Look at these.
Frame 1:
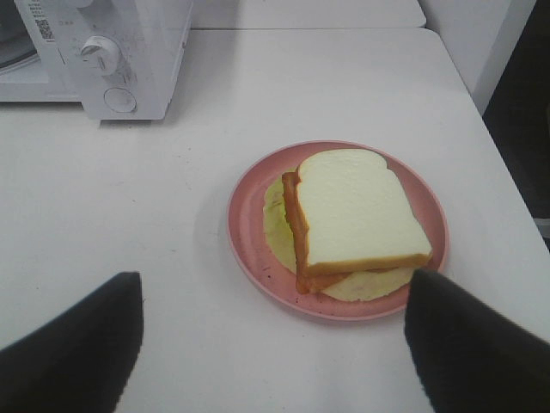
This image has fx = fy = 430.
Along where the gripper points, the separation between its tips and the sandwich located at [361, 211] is 25.0 cm.
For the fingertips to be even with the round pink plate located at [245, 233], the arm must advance 27.8 cm.
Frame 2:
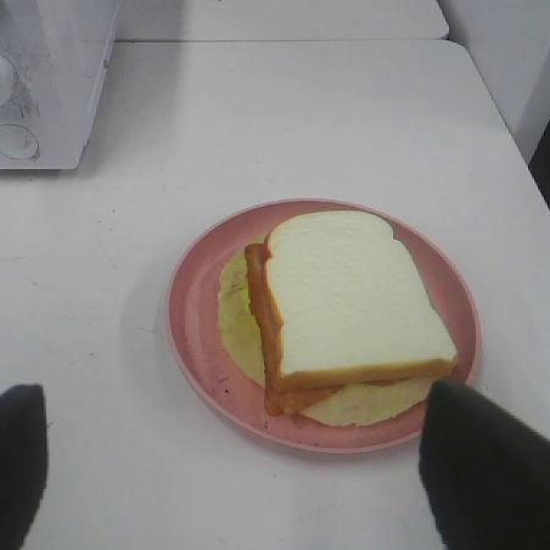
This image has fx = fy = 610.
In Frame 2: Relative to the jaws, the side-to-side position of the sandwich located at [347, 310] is 7.5 cm to the right.
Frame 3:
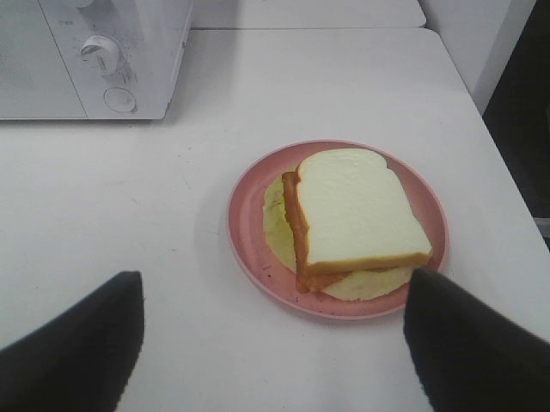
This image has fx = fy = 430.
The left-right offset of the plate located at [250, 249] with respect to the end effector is 1.8 cm to the left.
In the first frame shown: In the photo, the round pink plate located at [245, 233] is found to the left of the gripper.
